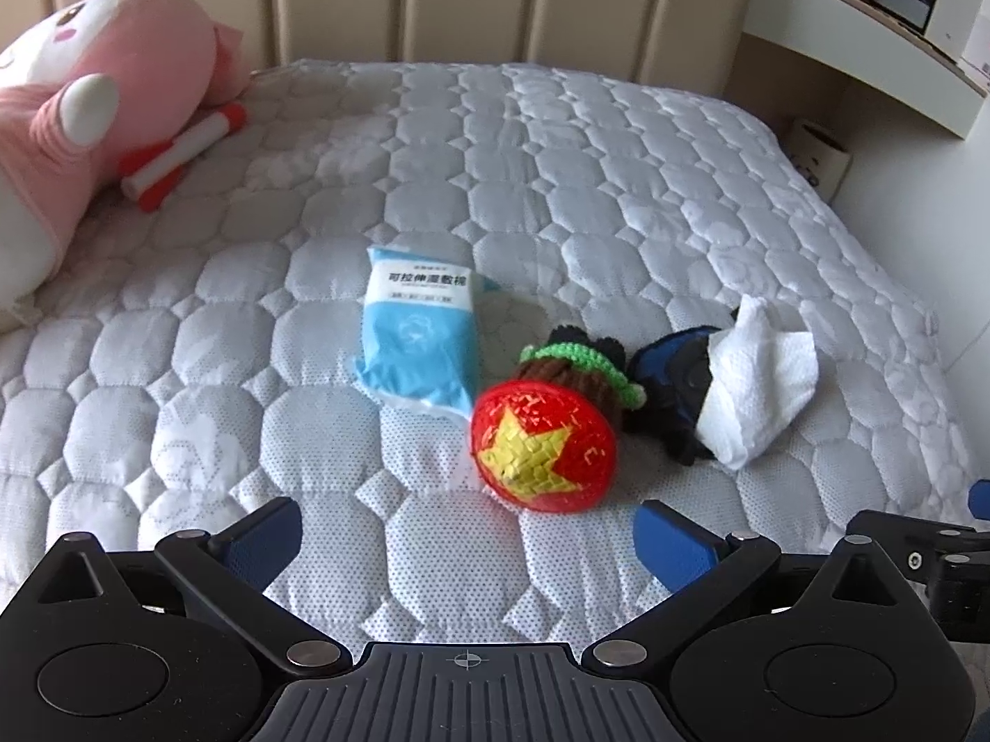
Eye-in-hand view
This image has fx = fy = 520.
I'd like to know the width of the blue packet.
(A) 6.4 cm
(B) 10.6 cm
(A) 6.4 cm
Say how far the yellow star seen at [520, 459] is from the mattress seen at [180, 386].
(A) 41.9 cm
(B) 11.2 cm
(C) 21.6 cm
(C) 21.6 cm
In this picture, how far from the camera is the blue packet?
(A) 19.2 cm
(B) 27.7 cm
(B) 27.7 cm
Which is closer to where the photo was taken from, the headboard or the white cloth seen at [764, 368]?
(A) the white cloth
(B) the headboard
(A) the white cloth
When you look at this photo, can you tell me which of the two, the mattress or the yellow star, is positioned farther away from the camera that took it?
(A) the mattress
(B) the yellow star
(A) the mattress
